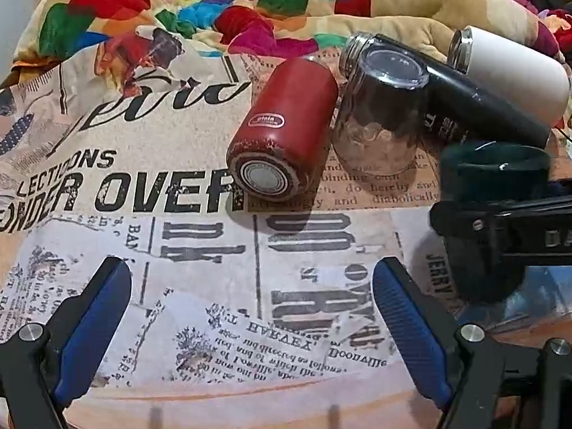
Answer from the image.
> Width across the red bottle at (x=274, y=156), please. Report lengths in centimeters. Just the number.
5.5
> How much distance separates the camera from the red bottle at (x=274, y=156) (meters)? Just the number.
0.208
